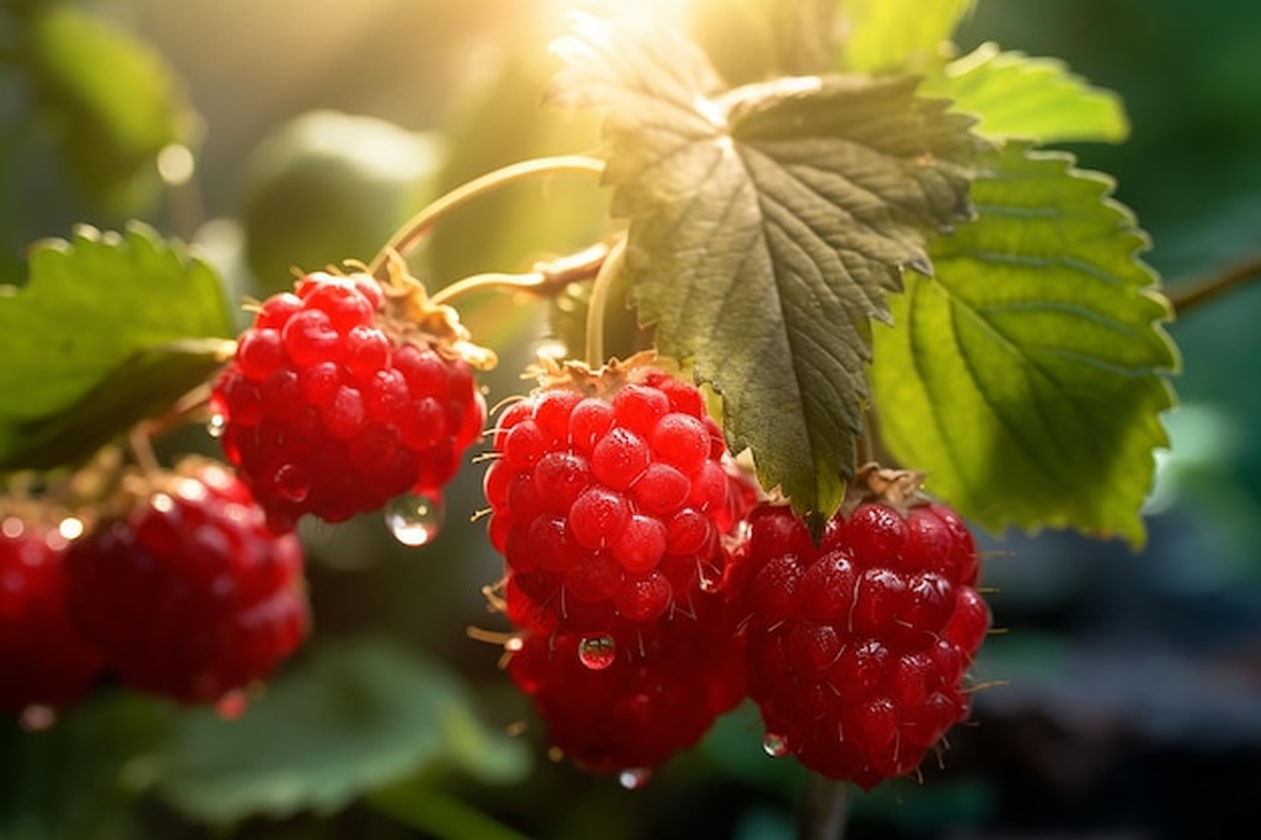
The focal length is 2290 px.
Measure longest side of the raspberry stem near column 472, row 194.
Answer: Roughly 2.2 centimetres.
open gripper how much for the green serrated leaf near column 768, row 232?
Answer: Roughly 2.9 centimetres.
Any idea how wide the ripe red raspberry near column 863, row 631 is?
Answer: Roughly 1.8 centimetres.
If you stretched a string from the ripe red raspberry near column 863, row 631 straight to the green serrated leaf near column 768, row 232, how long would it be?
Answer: Roughly 3.2 centimetres.
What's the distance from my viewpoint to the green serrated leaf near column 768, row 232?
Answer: Roughly 18.1 centimetres.
